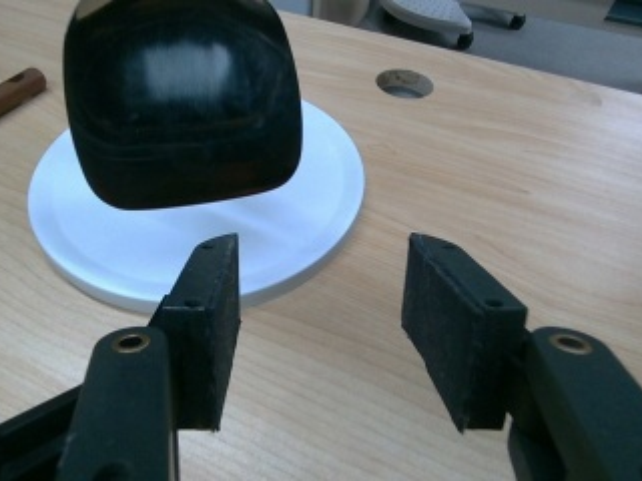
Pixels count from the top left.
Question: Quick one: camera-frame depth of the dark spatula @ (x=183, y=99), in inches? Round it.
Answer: 6

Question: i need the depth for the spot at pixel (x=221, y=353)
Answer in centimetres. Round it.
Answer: 8

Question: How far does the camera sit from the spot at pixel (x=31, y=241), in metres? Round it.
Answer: 0.24

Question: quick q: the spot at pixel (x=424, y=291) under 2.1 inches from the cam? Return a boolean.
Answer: False

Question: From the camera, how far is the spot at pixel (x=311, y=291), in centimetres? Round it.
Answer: 23

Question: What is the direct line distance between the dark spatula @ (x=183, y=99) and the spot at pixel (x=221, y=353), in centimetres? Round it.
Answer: 10

